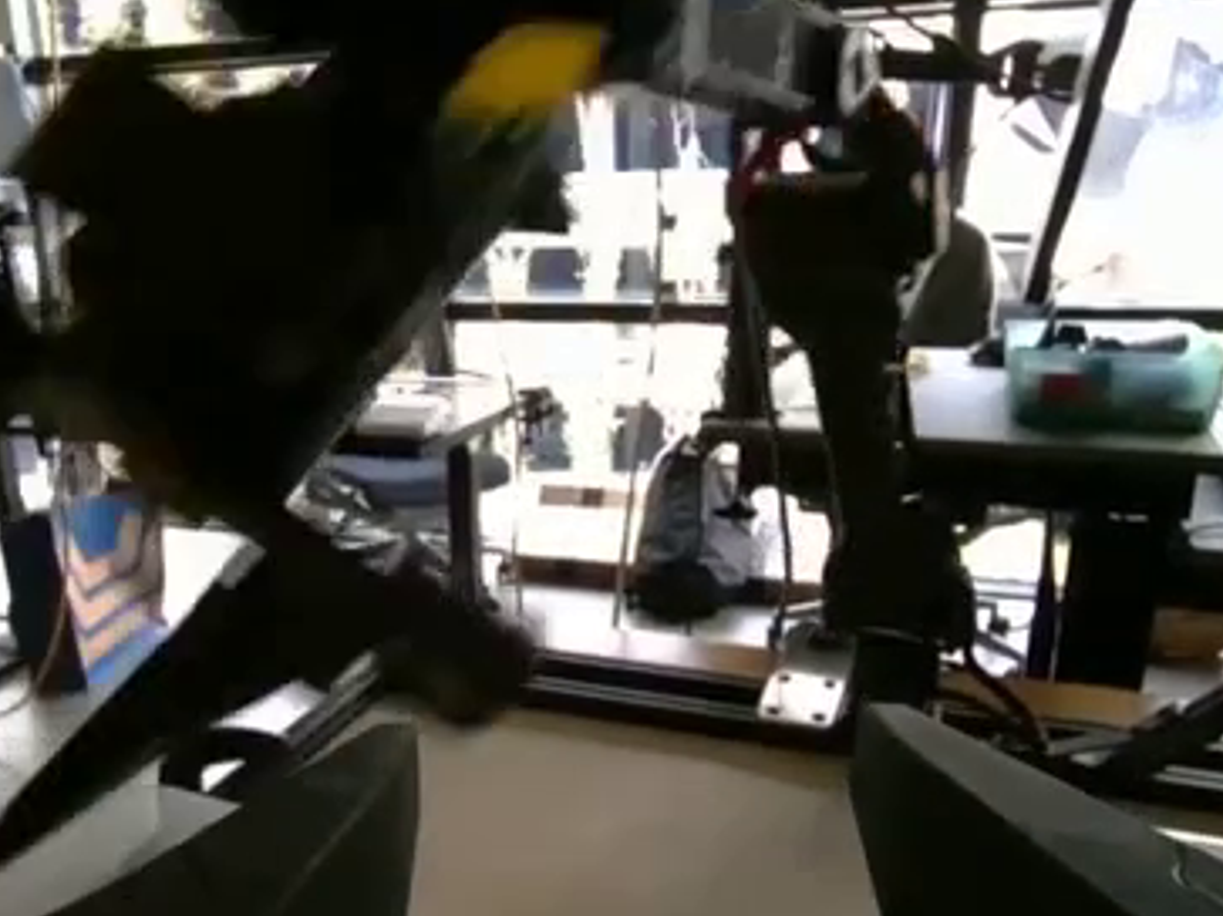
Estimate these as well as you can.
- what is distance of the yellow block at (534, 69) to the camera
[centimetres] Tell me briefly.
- Looking through the camera, the yellow block at (534, 69) is about 24.5 centimetres away.
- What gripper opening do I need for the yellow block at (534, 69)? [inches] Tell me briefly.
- To fit around the yellow block at (534, 69), the fingers should spread 0.7 inches.
